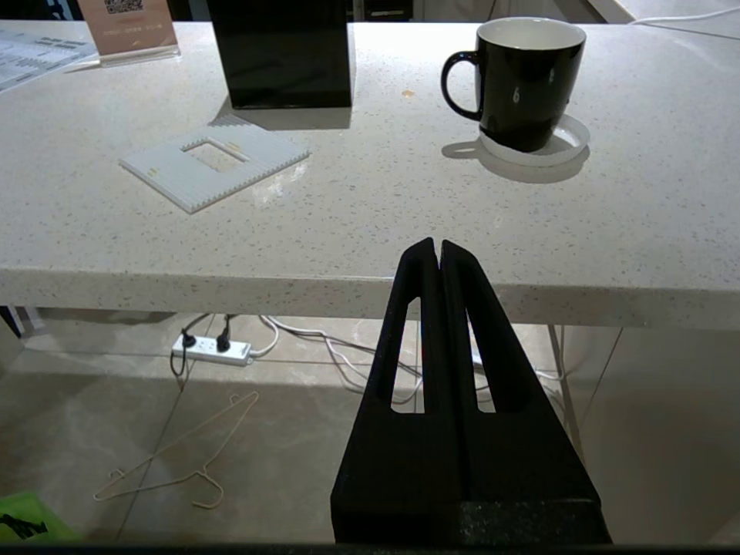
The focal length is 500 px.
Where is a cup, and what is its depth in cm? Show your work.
Position in the image: (526, 58)
Opposite edges: (451, 56), (570, 95)
Size in the image = sqrt((570 - 451)**2 + (95 - 56)**2) = 125 px
Physical size ~ 11.1 cm
Depth = focal length * physical size / size in the image = 500 * 11.1 / 125 = 44.4 cm
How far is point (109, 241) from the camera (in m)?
0.380
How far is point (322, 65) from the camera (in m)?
0.526
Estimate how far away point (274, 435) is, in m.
1.236
